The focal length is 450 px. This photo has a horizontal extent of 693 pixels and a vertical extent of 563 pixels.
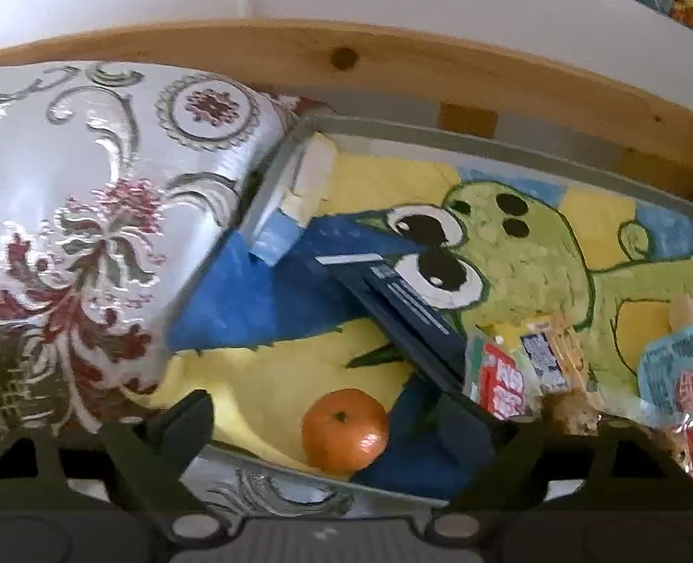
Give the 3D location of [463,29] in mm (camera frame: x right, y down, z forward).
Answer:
(109, -230, 350)

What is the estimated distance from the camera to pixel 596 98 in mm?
316

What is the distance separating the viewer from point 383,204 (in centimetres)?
30.6

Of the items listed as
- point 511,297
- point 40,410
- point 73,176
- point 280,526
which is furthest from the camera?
point 511,297

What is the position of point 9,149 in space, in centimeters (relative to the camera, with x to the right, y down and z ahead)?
(-18.9, -7.6, 19.0)

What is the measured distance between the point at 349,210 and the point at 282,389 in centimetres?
14.1

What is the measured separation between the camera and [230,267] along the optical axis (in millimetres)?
223

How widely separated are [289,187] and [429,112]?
139 mm

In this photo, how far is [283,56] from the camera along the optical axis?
316mm

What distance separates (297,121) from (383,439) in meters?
0.238

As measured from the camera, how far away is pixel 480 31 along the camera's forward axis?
350mm

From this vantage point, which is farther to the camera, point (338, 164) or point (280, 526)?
point (338, 164)

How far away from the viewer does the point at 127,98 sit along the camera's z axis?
0.228m

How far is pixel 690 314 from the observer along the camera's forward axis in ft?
0.722

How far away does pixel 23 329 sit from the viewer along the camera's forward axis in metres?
0.176

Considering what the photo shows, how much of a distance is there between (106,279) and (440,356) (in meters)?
0.166

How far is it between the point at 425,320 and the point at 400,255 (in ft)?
0.205

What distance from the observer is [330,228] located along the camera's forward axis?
0.940 ft

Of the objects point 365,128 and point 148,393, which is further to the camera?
point 365,128

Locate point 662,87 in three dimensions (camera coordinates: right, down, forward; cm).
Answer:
(33.9, -20.8, 35.3)

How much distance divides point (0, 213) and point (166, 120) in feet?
0.362

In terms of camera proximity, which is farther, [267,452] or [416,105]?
[416,105]

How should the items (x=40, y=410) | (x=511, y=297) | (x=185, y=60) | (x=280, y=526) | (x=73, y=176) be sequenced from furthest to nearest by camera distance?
(x=185, y=60), (x=511, y=297), (x=73, y=176), (x=40, y=410), (x=280, y=526)
